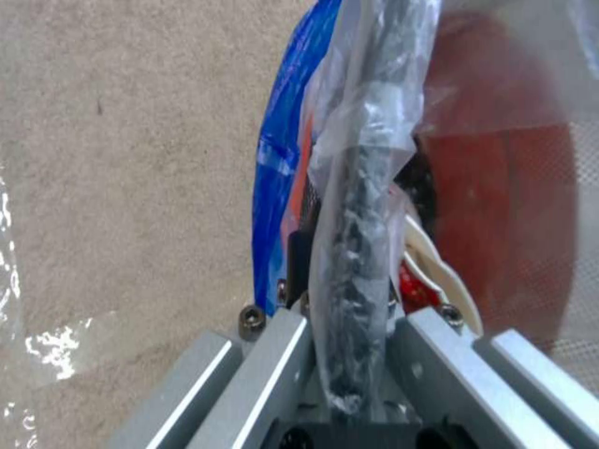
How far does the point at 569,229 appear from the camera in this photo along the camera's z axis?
0.604 feet

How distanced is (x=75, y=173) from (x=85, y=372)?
174 millimetres

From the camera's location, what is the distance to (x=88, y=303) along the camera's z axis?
0.35m

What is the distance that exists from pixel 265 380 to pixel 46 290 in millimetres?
379

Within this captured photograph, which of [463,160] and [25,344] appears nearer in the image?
[463,160]

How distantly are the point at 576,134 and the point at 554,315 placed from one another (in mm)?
83

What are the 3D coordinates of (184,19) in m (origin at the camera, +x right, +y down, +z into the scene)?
(-0.163, -0.216, 0.429)

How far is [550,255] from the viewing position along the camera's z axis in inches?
7.61

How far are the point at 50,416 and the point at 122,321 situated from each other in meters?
0.10

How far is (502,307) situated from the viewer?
8.49 inches

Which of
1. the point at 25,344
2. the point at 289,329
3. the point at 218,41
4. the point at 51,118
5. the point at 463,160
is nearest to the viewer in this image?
the point at 289,329

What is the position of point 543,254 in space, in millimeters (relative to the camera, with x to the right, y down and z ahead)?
(159, 15, 196)

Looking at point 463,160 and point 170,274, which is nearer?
point 463,160

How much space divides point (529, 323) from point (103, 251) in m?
0.42

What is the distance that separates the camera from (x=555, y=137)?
0.19m

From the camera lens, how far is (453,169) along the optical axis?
0.823ft

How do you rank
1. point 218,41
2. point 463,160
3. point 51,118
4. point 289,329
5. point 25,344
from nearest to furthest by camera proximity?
point 289,329
point 463,160
point 25,344
point 51,118
point 218,41

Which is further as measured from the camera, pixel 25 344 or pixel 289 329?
pixel 25 344

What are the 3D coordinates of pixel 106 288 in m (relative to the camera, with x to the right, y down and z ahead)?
(-0.229, 0.058, 0.358)

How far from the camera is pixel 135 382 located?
1.179 ft

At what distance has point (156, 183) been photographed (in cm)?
39.2

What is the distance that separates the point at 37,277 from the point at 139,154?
151 mm

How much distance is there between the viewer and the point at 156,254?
383mm
